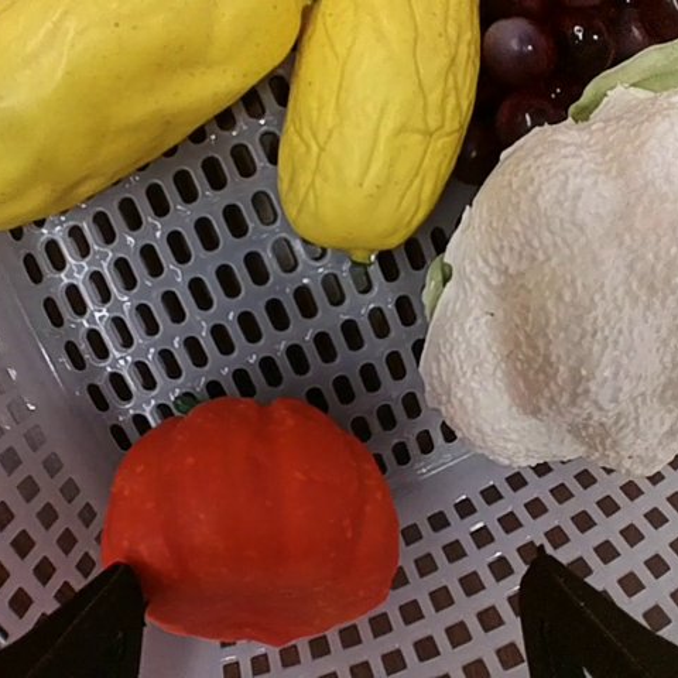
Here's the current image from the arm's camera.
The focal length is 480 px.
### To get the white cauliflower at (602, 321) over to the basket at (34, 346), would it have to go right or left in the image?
Left

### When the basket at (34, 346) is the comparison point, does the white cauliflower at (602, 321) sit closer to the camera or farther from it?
Closer

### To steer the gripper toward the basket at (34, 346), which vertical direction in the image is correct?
Up

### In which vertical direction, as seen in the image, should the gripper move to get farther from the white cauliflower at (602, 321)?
Down

